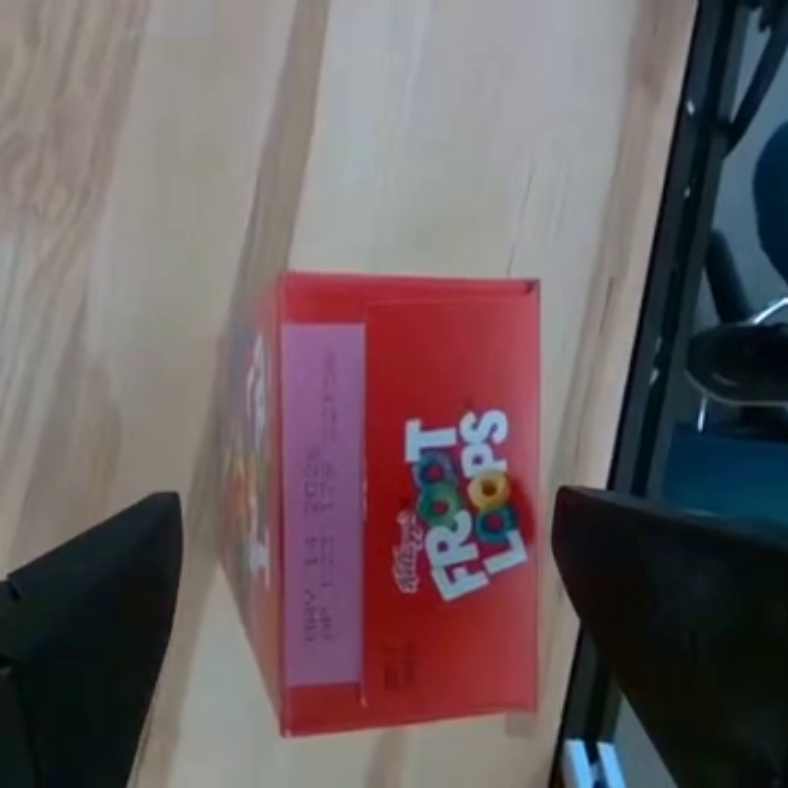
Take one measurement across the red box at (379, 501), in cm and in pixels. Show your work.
Real span: about 6.8 cm
Edges: (378, 726), (381, 279)
Apparent span = sqrt((381 - 378)^2 + (726 - 279)^2) = 447 px
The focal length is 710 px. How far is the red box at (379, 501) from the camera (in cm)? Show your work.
Distance from the camera = focal length * real span / apparent span = 710 * 6.8 / 447 = 10.8 cm
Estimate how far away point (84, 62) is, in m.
0.216
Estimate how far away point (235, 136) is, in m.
0.226
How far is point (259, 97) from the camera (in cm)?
22.8
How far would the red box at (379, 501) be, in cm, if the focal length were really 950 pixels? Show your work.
Distance from the camera = focal length * real span / apparent span = 950 * 6.8 / 447 = 14.5 cm
